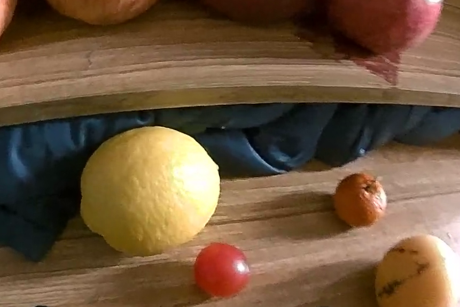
Prompt: Grasp planning: width of the dimpled lemon in millimeters? A rough figure will do. Number only.
Response: 59

Prompt: From this vantage point, how far off is the dimpled lemon in millimeters? A rough figure will do. Number only.
Response: 156

